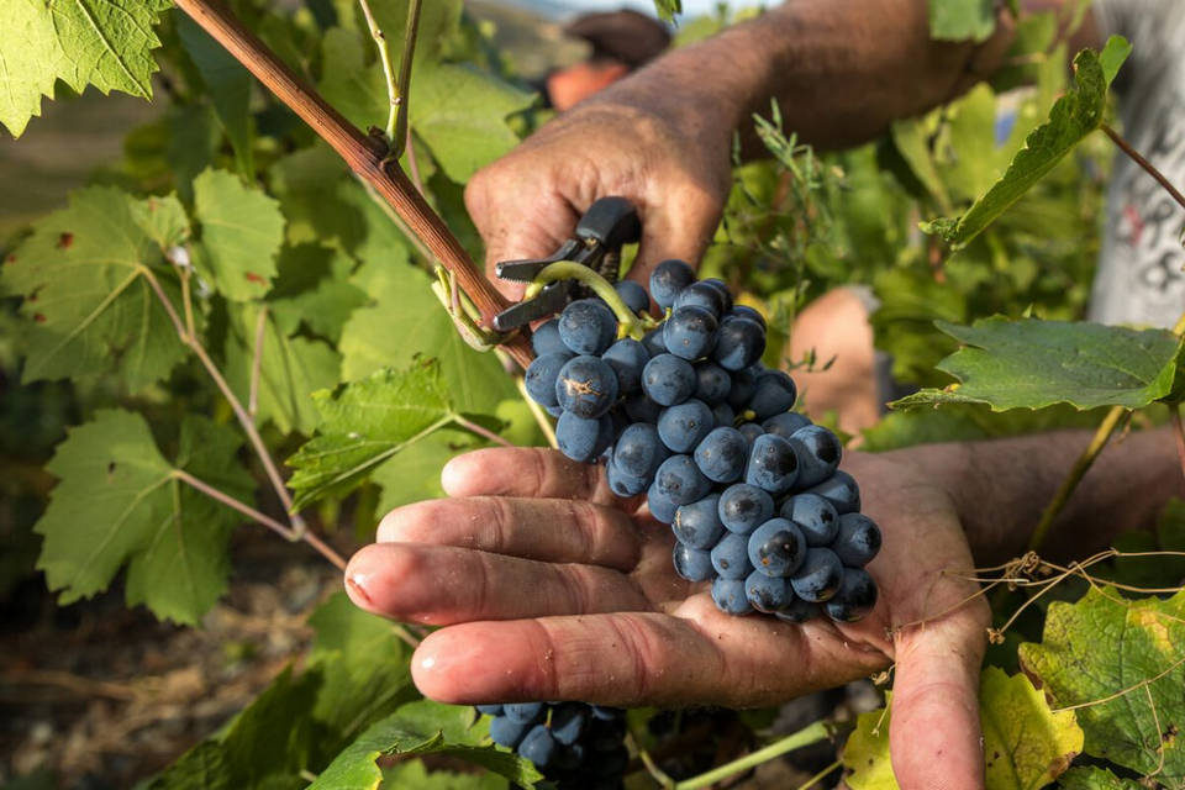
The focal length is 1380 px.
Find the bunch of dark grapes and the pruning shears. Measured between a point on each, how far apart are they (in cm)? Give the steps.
Bunch of dark grapes: pixel (711, 446), depth ≈ 40.9 cm
Pruning shears: pixel (575, 249), depth ≈ 47.1 cm
Offset across the image ≈ 7.7 cm
Depth offset = 47.1 − 40.9 = 6.2 cm
Distance = √(offset across the image² + depth offset²) = √(7.7² + 6.2²) = 9.9 cm
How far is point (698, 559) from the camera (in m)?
0.422
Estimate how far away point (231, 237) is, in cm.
58.3
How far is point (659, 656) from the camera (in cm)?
40.0
